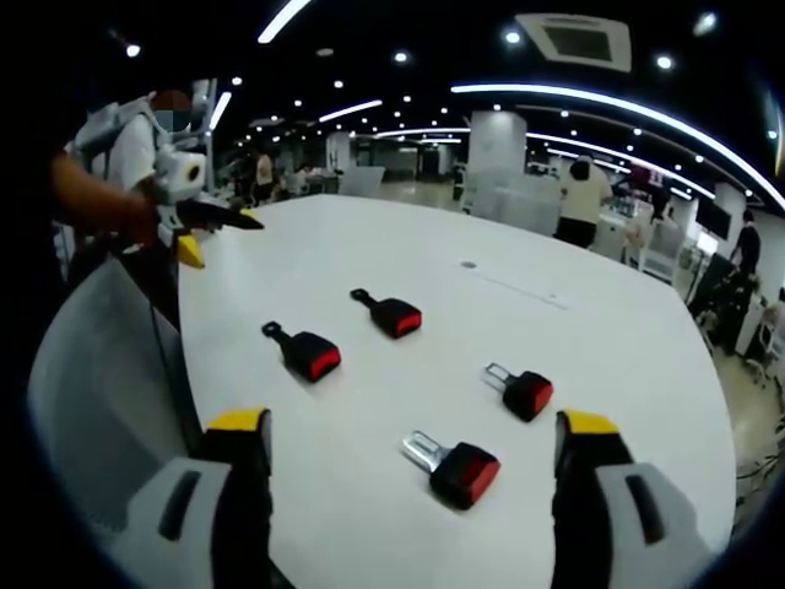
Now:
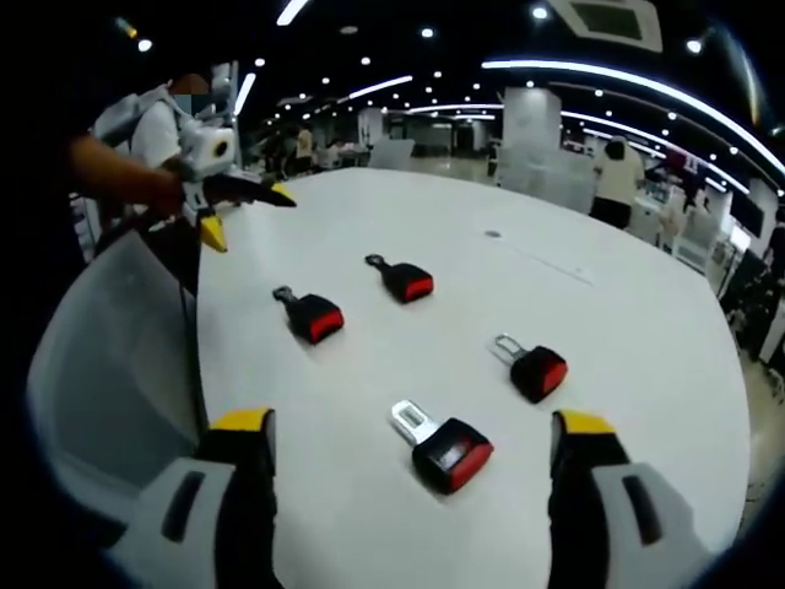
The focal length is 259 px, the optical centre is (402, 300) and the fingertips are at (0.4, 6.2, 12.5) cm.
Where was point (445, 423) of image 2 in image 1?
[455, 448]
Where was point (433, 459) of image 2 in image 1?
[451, 480]
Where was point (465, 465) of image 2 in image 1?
[480, 482]
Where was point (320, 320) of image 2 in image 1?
[319, 359]
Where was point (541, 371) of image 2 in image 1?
[531, 393]
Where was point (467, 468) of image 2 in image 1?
[482, 484]
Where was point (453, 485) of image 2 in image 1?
[471, 500]
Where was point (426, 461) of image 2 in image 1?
[444, 483]
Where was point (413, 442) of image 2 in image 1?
[428, 468]
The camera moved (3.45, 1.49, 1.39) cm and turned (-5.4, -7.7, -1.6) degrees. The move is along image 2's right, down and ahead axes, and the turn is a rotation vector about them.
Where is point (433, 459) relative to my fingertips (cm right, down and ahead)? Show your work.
In image 1: (451, 480)
Lens distortion: too large to triangulate
Depth ≈ 15.2 cm
Right of the camera ≈ 2.1 cm
Down from the camera ≈ 10.8 cm
Offset = (right, down, depth) − fingertips = (2.1, 10.8, 15.2) − (0.4, 6.2, 12.5) = (1.7, 4.6, 2.7) cm
Between the fingers? no
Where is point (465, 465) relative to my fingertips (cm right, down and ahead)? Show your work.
In image 1: (480, 482)
Lens distortion: too large to triangulate
Depth ≈ 14.7 cm
Right of the camera ≈ 4.3 cm
Down from the camera ≈ 11.2 cm
Offset = (right, down, depth) − fingertips = (4.3, 11.2, 14.7) − (0.4, 6.2, 12.5) = (3.9, 5.0, 2.2) cm
Between the fingers? no
